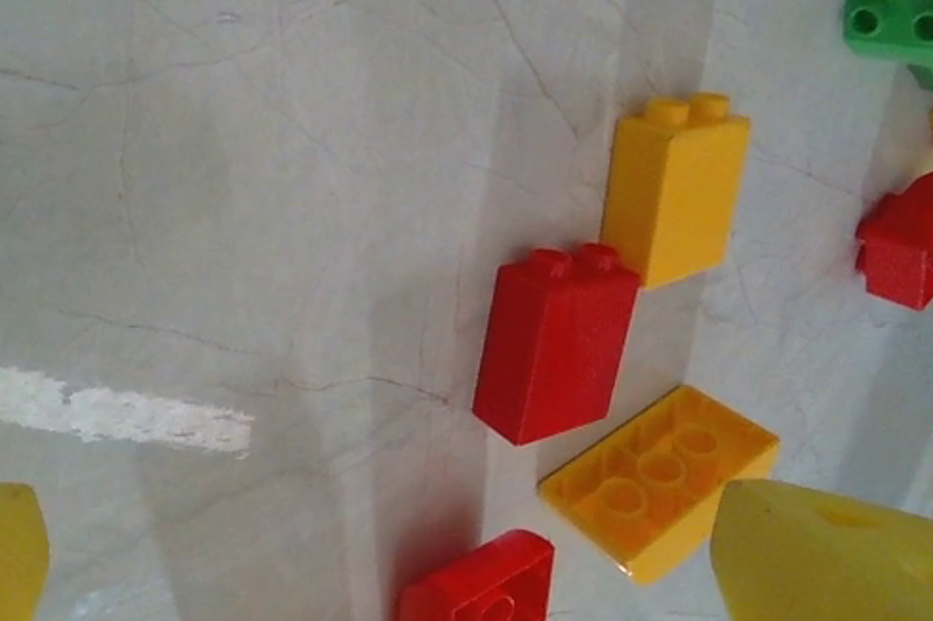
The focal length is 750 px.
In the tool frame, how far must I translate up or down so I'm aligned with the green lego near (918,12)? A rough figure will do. You'd move 4 cm up.
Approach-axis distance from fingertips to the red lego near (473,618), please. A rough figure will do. 5 cm or so.
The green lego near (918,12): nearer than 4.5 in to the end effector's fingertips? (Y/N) N.
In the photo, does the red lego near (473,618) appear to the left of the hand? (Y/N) N.
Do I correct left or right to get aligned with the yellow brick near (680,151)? Confirmed: right.
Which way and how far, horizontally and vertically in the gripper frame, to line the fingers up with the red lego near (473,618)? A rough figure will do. You'd move 2 cm right and 8 cm down.
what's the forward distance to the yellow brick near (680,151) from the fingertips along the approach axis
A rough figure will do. That'd be 9 cm.
